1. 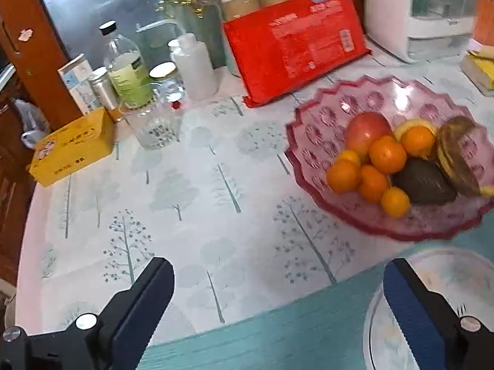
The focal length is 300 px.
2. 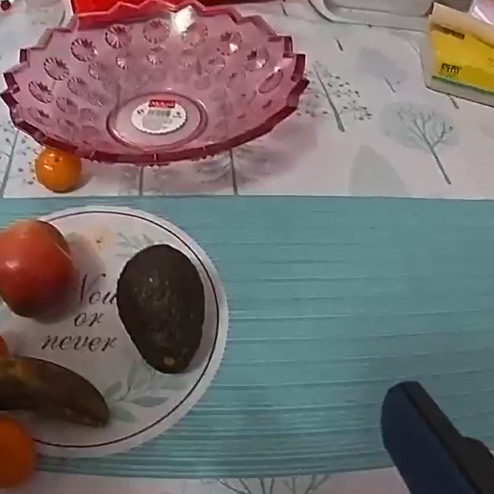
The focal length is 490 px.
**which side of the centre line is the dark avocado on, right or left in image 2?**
left

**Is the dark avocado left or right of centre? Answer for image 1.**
right

